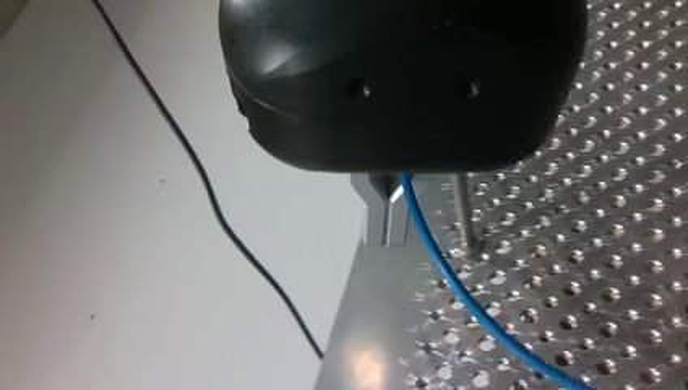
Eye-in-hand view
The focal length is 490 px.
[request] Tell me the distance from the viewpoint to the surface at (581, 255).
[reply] about 0.29 m
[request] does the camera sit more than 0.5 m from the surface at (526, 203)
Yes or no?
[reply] no
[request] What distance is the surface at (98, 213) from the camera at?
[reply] about 1.38 m
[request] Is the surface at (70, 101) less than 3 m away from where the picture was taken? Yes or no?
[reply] yes
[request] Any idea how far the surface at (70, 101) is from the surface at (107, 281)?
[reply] about 0.80 m
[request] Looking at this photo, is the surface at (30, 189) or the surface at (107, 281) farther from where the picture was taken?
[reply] the surface at (30, 189)
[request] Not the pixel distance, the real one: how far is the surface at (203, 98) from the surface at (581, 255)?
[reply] about 1.31 m
